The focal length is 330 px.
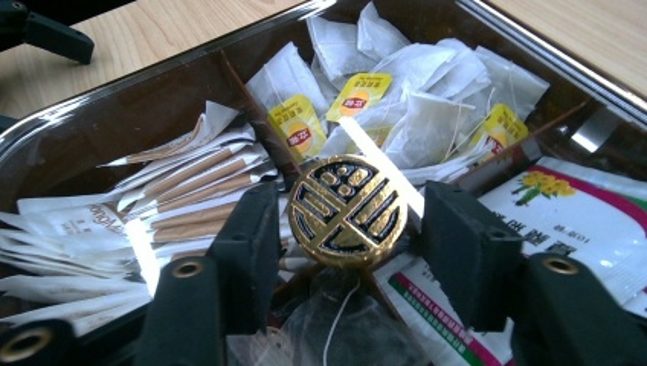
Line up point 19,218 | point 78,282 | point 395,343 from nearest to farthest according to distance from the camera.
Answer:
point 395,343 < point 78,282 < point 19,218

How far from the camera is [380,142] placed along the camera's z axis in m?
0.146

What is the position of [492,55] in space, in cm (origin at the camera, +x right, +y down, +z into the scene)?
(8.4, -6.3, 16.4)

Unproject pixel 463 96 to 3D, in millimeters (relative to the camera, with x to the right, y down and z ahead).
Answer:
(65, -40, 154)

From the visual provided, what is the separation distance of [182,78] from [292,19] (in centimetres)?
6.6

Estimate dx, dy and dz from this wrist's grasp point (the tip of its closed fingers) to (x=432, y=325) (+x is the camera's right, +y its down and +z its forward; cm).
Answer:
(3.0, 4.4, 0.5)

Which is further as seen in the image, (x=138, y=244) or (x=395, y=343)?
(x=138, y=244)

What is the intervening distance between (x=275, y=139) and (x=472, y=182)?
8.7cm

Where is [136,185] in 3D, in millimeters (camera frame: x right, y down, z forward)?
(-89, 1, 157)

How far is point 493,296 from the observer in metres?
0.071

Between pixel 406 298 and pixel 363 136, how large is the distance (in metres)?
0.069

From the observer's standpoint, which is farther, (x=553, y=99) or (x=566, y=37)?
(x=566, y=37)

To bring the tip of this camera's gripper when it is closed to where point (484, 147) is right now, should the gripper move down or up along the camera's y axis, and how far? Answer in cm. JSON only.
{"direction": "up", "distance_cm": 2.1}

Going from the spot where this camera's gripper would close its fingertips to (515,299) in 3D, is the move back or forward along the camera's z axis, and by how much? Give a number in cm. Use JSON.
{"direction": "back", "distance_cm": 4.3}

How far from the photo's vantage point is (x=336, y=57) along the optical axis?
0.177 meters

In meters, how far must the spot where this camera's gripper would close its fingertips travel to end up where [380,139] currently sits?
0.044

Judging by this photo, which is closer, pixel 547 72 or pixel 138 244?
pixel 138 244

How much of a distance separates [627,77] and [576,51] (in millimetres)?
36

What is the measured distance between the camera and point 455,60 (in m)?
0.159

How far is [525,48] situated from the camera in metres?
0.154

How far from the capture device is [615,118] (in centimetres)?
13.5

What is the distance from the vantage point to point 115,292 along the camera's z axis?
0.378ft

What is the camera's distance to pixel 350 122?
0.463ft

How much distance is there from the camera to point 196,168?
155mm

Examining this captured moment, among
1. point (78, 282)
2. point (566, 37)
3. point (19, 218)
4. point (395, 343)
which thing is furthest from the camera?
point (566, 37)

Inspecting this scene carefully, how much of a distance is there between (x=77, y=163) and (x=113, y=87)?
0.048 metres

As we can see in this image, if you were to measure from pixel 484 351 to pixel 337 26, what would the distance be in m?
0.170
